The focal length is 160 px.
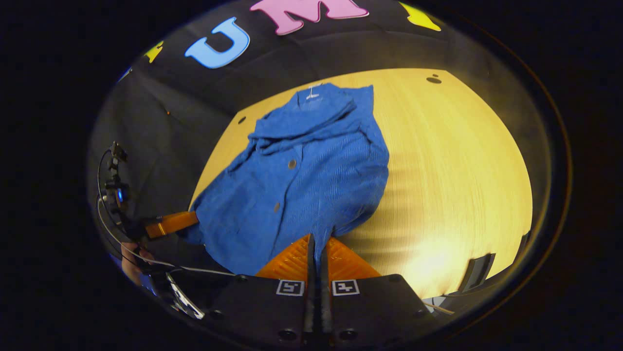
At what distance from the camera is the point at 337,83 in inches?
19.03

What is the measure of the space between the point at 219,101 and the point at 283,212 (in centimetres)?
86.3

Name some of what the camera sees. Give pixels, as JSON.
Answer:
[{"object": "table", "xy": [462, 160]}]

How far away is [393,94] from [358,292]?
0.485 meters

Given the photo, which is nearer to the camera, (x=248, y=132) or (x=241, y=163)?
(x=241, y=163)

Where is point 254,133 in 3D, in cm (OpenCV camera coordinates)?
(-16.2, -14.6, 38.8)

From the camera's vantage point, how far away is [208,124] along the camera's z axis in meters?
0.695

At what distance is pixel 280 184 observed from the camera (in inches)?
12.23

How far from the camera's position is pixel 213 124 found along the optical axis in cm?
70.9

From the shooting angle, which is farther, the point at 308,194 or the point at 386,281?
the point at 308,194

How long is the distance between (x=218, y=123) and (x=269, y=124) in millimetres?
574

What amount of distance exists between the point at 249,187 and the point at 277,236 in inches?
6.50

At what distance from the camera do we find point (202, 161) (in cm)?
84.1

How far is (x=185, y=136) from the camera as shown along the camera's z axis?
66.1cm

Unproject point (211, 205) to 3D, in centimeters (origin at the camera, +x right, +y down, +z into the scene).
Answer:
(-28.6, 8.1, 36.1)

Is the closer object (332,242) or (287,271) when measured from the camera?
(287,271)

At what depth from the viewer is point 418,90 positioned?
0.301 metres

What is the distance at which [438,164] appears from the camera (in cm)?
20.8
